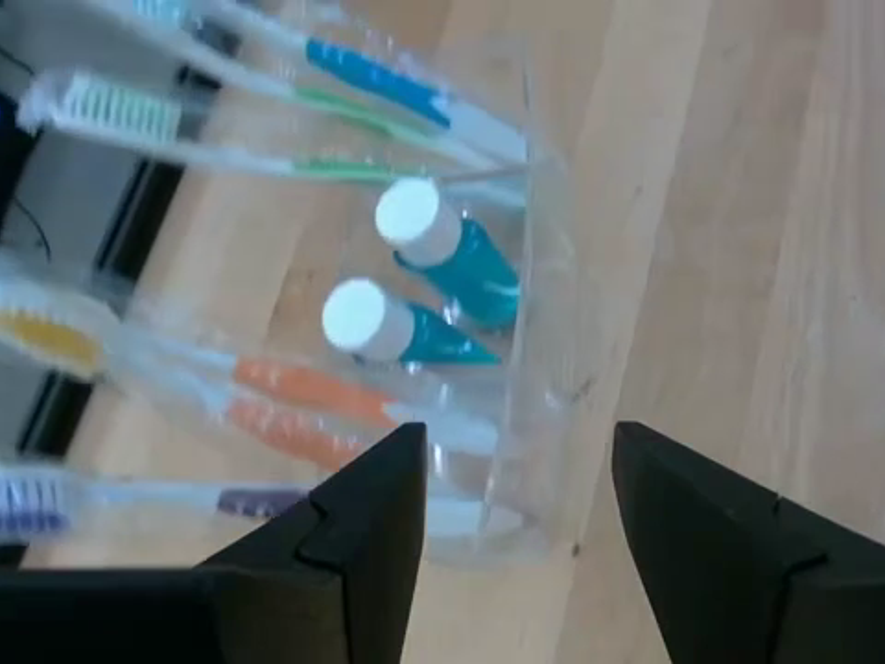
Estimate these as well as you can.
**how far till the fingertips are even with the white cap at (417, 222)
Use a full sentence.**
Along the tool axis, the white cap at (417, 222) sits beyond the tool tip by 90 mm.

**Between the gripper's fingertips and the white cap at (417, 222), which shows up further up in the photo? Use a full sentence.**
The white cap at (417, 222) is further up in the photo.

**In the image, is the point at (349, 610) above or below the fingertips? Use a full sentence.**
In the image, the point at (349, 610) is below the fingertips.

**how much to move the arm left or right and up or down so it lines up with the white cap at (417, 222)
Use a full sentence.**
The lateral and vertical move bringing the gripper in line with the white cap at (417, 222) is 24 mm to the left and 26 mm up.

